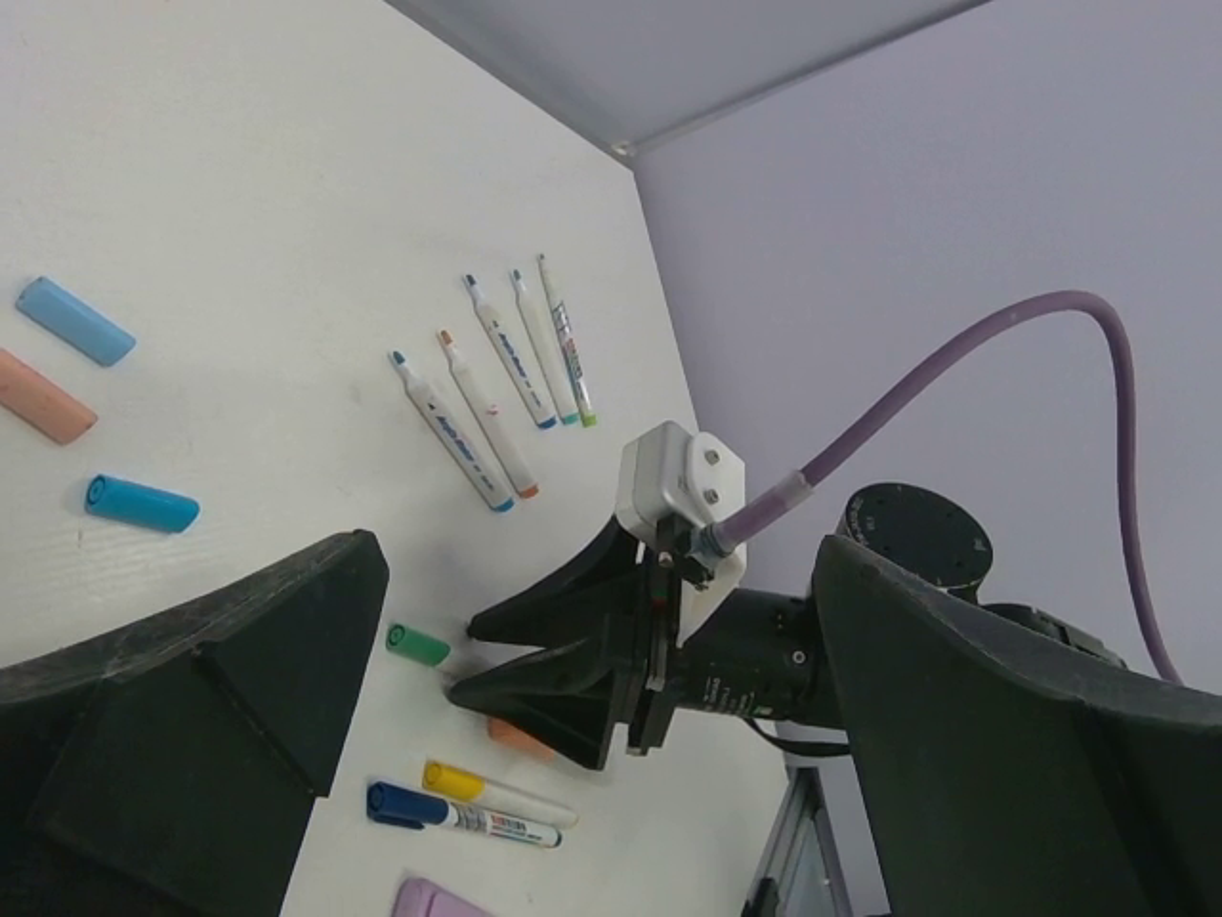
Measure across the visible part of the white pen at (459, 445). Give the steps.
Real size ≈ 10.7 cm
Edge pixels: (392, 352), (505, 508)
Size in the image = √((505 − 392)² + (508 − 352)²) = 193 px
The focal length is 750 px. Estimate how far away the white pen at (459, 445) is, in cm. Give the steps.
Distance from the camera = focal length × real size ÷ size in the image = 750 × 10.7 ÷ 193 = 41.6 cm
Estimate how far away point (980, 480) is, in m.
0.756
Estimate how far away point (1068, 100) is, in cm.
69.2
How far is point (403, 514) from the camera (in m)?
0.358
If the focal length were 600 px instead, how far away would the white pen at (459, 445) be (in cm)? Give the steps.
Distance from the camera = focal length × real size ÷ size in the image = 600 × 10.7 ÷ 193 = 33.3 cm
